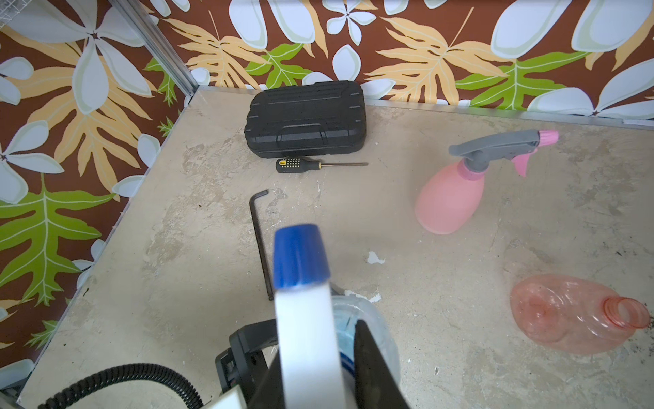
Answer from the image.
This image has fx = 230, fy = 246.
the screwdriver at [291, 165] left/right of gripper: left
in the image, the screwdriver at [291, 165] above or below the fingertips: above
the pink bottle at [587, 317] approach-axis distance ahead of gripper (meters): 0.15
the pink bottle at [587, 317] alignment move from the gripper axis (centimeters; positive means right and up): 35, -18
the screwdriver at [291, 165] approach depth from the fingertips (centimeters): 39
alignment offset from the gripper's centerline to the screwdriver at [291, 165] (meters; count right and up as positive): -0.07, -0.06
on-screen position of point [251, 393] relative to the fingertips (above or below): below
